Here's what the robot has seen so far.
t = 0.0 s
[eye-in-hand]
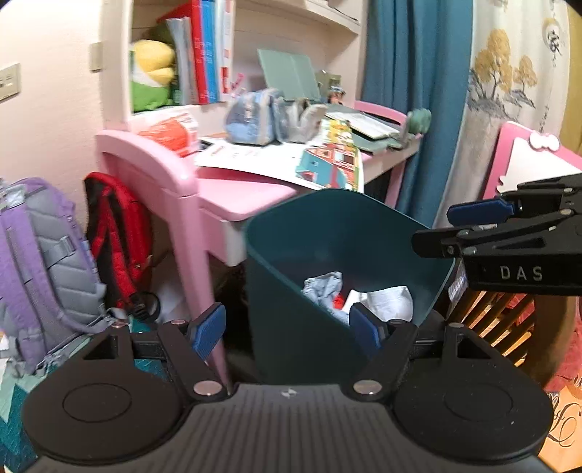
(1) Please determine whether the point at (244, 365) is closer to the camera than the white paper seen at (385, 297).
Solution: no
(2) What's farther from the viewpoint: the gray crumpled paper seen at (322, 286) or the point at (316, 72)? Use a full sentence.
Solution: Of the two, the gray crumpled paper seen at (322, 286) and the point at (316, 72), the farther is the point at (316, 72).
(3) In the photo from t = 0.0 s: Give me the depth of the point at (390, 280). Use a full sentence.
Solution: The point at (390, 280) has a depth from the camera of 39.5 centimetres.
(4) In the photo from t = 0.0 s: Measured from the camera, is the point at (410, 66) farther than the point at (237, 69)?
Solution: yes
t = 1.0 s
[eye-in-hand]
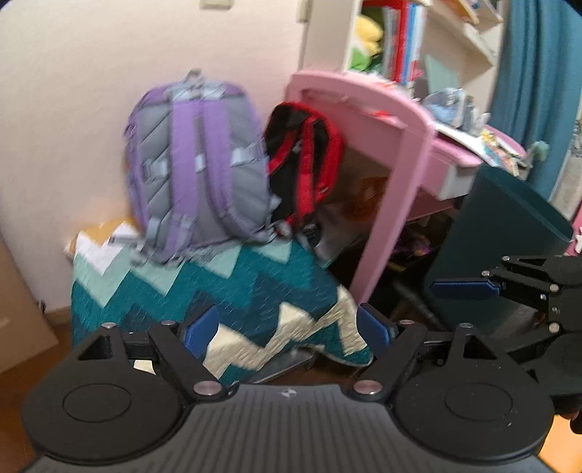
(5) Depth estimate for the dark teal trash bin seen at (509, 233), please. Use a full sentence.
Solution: Measured from the camera, the dark teal trash bin seen at (509, 233) is 30.0 centimetres away.
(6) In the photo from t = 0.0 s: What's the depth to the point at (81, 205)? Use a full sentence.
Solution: The distance between the lens and the point at (81, 205) is 57.2 centimetres.
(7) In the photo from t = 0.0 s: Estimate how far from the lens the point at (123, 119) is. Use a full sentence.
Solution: The distance from the camera to the point at (123, 119) is 44.8 centimetres.
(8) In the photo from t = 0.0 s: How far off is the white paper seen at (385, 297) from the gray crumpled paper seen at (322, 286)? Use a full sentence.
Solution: The 3D distance between the gray crumpled paper seen at (322, 286) and the white paper seen at (385, 297) comes to 9.6 centimetres.
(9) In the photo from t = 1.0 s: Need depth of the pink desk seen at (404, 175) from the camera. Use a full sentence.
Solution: Measured from the camera, the pink desk seen at (404, 175) is 46.3 centimetres away.
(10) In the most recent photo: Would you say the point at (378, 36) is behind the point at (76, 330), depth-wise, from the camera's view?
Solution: yes
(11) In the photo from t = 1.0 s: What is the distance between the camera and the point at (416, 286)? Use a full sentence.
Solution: The scene depth at the point at (416, 286) is 52.6 centimetres.
